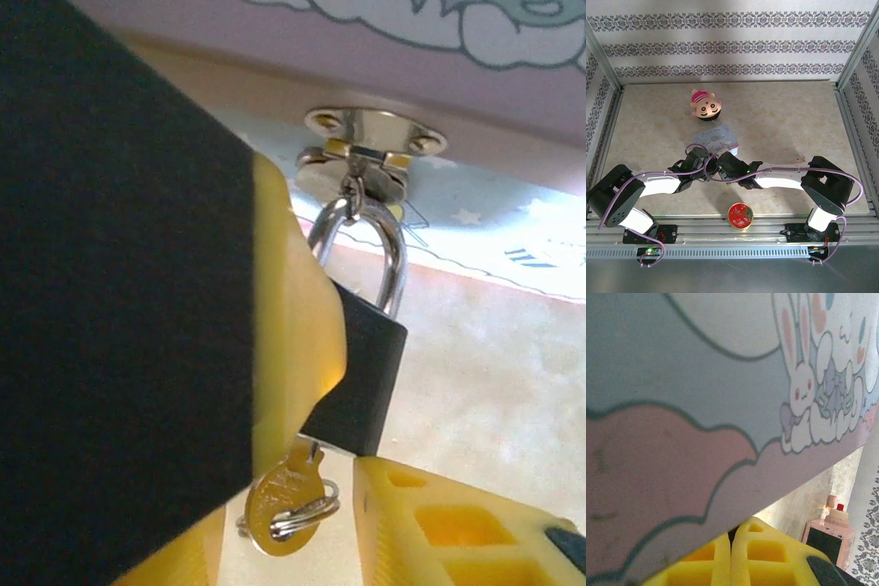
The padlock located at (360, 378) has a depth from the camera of 0.088 m.
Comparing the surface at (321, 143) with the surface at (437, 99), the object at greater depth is the surface at (321, 143).
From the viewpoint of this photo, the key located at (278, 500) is 0.088 m away.
